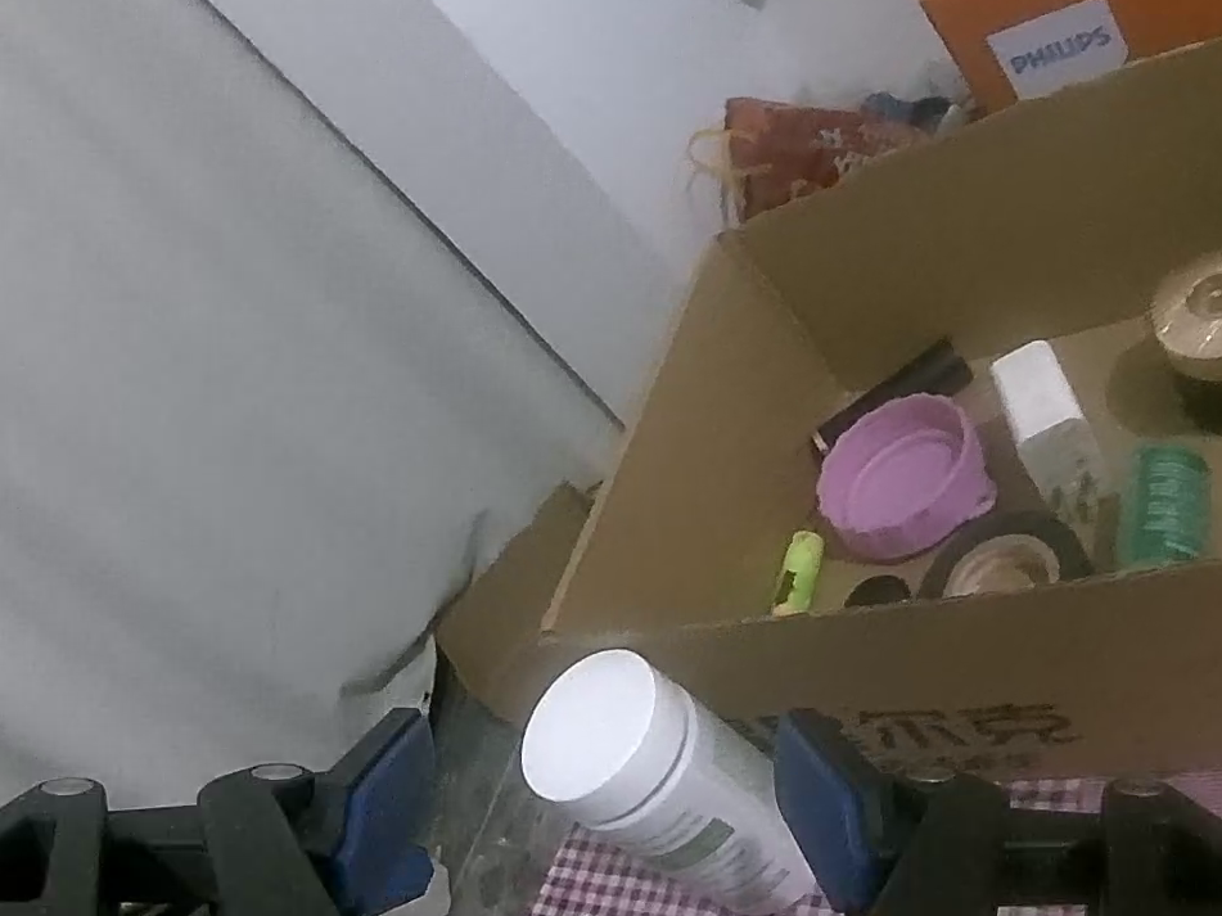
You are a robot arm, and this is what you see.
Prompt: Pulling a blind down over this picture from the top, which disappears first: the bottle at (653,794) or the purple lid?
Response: The purple lid

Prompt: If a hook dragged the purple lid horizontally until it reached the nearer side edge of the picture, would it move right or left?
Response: Right

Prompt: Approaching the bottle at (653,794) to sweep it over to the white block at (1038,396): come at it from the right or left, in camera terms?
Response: Left

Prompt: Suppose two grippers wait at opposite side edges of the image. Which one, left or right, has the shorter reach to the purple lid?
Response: Right

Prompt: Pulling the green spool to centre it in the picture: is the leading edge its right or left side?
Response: Left

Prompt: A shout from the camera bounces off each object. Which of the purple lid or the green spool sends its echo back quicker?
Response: The green spool

